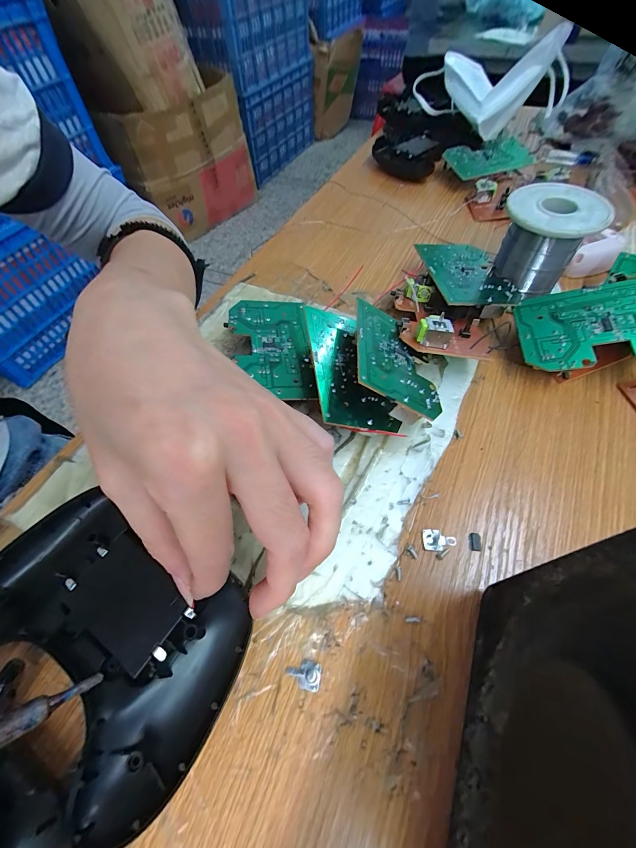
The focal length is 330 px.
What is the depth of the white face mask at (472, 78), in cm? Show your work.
Endpoints: (420, 107), (567, 67)
Real size ≈ 17.0 cm
Apparent size = √((567 − 420)² + (107 − 67)²) = 152 px
Distance from the camera = focal length × real size / apparent size = 330 × 17.0 / 152 = 36.9 cm
